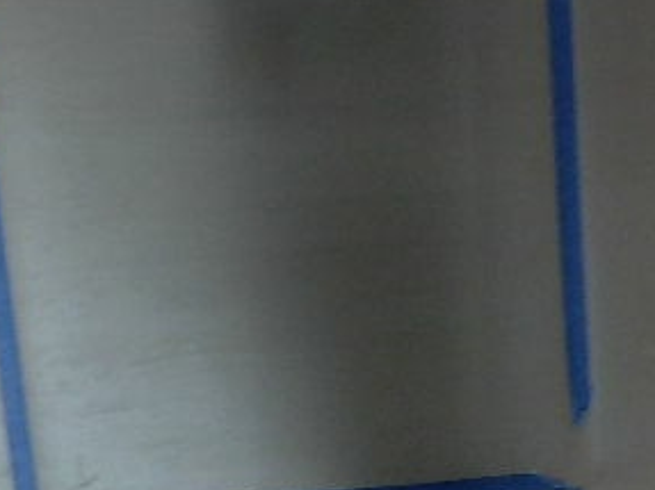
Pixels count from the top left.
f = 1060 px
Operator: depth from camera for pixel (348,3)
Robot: 426 mm
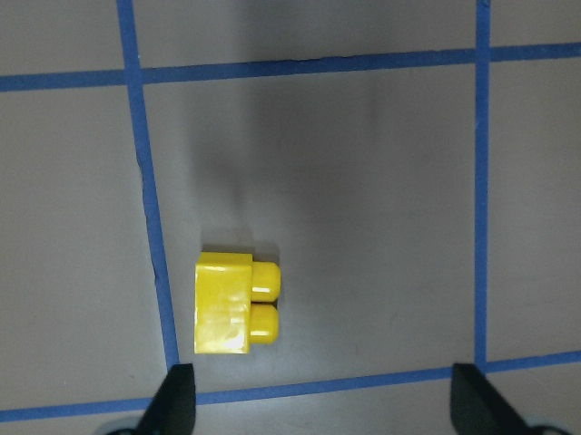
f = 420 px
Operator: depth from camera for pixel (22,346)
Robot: 307 mm
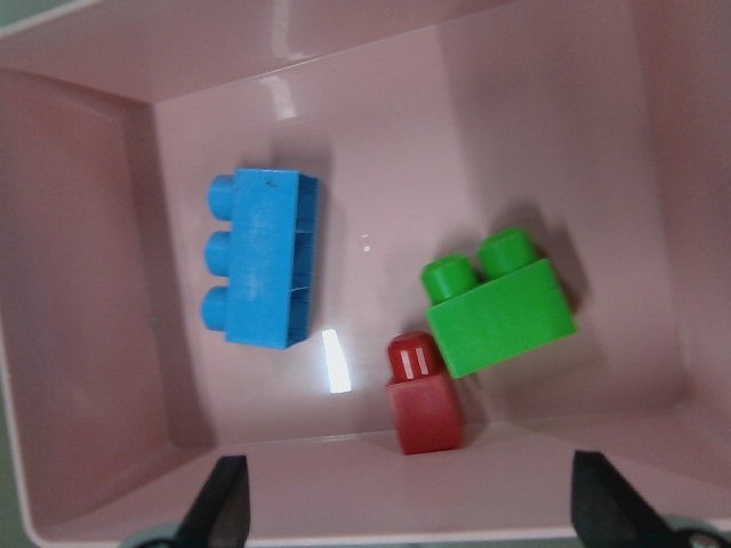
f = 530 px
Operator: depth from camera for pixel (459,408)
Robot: 292 mm
